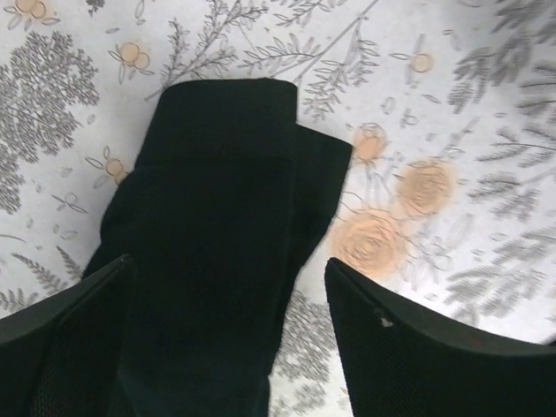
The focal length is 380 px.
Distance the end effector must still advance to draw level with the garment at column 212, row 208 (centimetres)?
3.3
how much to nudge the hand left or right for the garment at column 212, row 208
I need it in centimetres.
0.9 to the left
